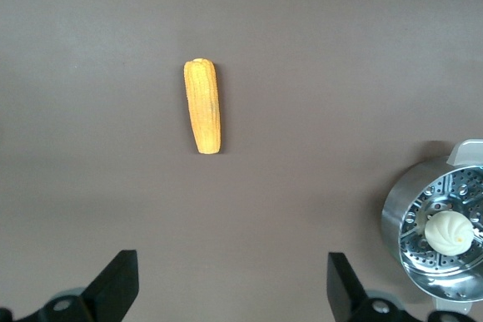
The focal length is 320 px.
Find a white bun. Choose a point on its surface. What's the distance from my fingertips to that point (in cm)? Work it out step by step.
Where the fingertips would meet: at (235, 259), depth ≈ 16.4 cm
White bun: at (448, 232), depth ≈ 54.8 cm
Forward = object depth - fingertip depth = 54.8 - 16.4 = 38.4 cm
Right of the fingertips ≈ 33.9 cm
Down from the fingertips ≈ 9.5 cm
Distance = √(forward² + right² + down²) = √(38.4² + 33.9² + 9.5²) = 52.1 cm
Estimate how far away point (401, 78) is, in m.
0.549
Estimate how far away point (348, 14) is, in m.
0.530
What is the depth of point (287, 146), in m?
0.569
